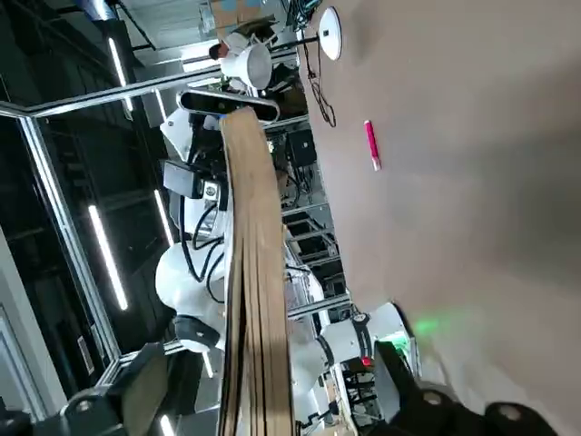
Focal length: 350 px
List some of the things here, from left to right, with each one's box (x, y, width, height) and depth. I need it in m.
1. white round lamp: [319, 6, 23, 55]; 0.986 m
2. pink marker: [364, 120, 17, 52]; 0.916 m

